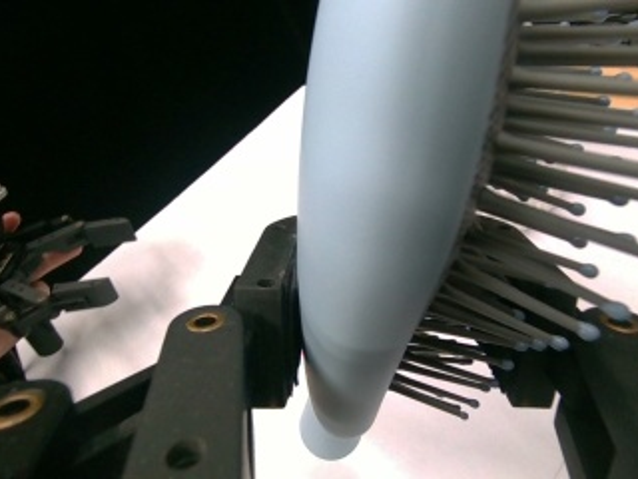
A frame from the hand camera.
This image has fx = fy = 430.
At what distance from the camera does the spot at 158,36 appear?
1103 millimeters
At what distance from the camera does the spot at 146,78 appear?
1110 millimeters
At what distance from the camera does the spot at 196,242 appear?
481 millimeters
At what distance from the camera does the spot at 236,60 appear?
1265 millimeters
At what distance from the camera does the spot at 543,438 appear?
208 millimeters
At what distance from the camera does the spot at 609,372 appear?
58 millimeters
